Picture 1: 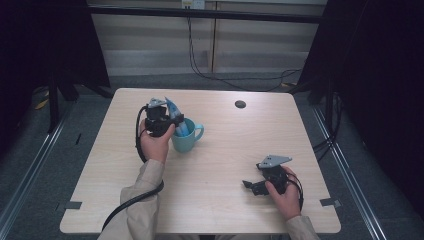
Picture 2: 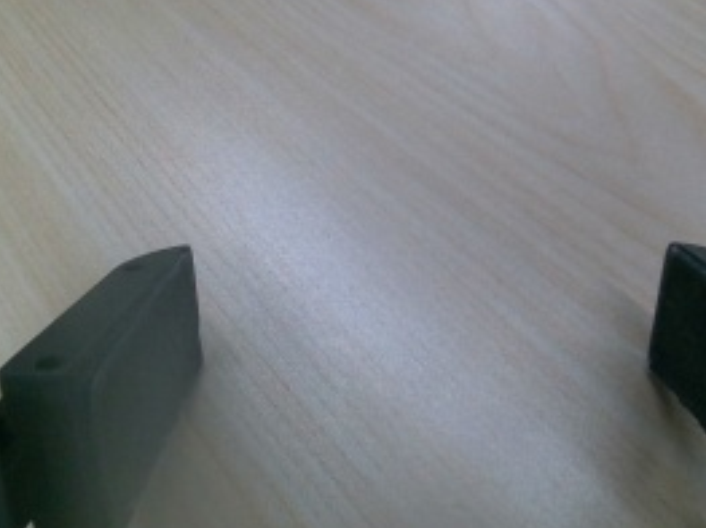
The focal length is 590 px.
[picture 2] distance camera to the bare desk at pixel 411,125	0.13 m
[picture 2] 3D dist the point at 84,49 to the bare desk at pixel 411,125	0.08 m
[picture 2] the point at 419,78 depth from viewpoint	0.13 m
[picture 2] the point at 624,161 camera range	0.12 m
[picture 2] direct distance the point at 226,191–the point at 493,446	0.07 m
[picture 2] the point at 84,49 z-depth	0.14 m
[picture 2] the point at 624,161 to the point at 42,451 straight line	0.11 m
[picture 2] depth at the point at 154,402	0.08 m
